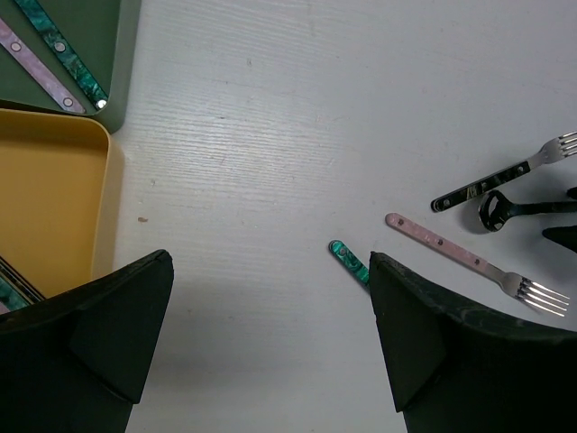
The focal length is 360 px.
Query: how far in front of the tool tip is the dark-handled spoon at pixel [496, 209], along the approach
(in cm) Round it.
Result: About 15 cm.
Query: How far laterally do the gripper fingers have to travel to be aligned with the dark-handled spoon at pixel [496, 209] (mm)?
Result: Right by 214 mm.
